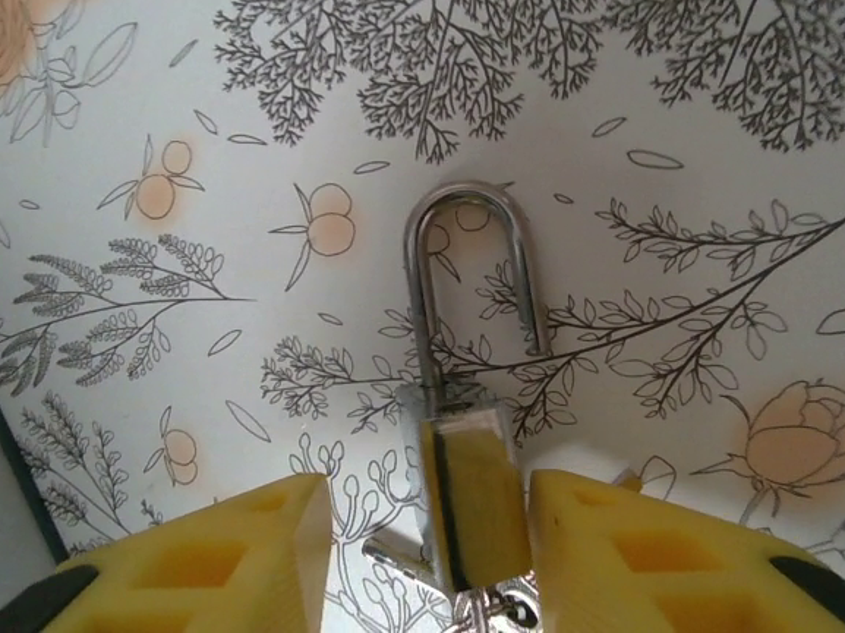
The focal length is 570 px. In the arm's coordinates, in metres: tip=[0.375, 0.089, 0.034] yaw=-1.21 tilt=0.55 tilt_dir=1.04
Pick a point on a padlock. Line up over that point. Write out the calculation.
Padlock: at (456, 424)
Going straight down, the gripper lands at: (430, 498)
Gap right in the picture ≈ 0.005 m
Gap up in the picture ≈ 0.013 m
Picture right, in the arm's axes = (cos(yaw), sin(yaw)) = (cos(-1.21), sin(-1.21)) = (0.353, -0.936)
Picture up, in the arm's axes = (-sin(yaw), cos(yaw)) = (0.936, 0.353)
Move = gap right × picture right + gap up × picture up = 0.005 × (0.353, -0.936) + 0.013 × (0.936, 0.353) = (0.014, 0.000) m
Target = tip + move = (0.375, 0.089) + (0.014, 0.000) = (0.389, 0.089) m
Distance to move = √(0.014² + 0.000²) = 0.014 m
Lined up already (within 0.02 m)? 0.014 < 0.02, so yes
